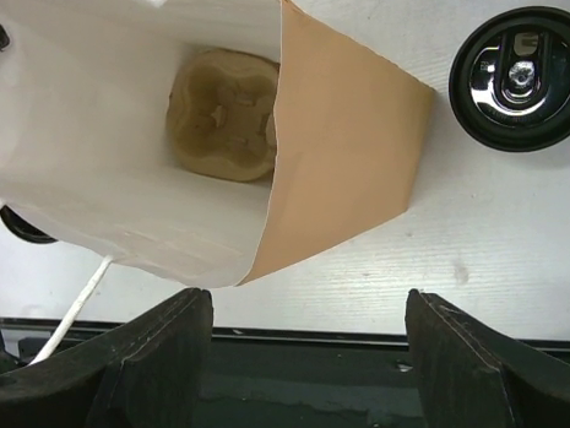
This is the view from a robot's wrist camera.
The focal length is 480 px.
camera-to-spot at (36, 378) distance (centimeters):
7.5
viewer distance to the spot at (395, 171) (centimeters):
35.3
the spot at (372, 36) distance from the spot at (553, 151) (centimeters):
18.2
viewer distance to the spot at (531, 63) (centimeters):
27.8
